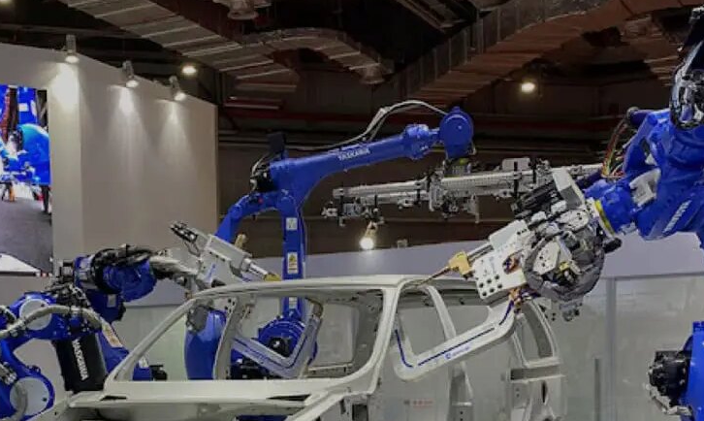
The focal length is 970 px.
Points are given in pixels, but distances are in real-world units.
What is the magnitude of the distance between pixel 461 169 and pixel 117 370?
3.69 m

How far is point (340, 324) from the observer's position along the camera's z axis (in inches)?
293

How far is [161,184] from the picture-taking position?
10.9 m

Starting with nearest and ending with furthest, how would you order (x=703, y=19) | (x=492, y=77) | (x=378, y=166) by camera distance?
(x=703, y=19), (x=492, y=77), (x=378, y=166)

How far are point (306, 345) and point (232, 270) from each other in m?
0.98

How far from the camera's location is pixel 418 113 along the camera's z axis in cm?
1109

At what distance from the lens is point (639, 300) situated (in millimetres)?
7189

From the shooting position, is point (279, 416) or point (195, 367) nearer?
point (279, 416)

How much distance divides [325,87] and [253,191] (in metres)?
6.76

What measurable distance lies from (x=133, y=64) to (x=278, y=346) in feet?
24.5

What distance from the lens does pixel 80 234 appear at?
963 cm

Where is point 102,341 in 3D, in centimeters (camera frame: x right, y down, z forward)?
(-168, 89, 656)

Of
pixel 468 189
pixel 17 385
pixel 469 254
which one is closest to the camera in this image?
pixel 469 254

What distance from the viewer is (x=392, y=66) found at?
11.3 metres

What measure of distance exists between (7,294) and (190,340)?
366 cm

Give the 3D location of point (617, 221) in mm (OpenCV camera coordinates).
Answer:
(1016, 43, 3680)

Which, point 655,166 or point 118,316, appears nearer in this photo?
point 655,166

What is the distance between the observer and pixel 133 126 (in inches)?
413

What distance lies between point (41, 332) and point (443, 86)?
618 centimetres

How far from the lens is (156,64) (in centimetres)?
1302

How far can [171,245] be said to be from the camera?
428 inches

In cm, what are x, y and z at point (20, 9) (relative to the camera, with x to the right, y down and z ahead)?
(-414, -251, 1218)

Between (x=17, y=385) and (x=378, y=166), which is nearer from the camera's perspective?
(x=17, y=385)
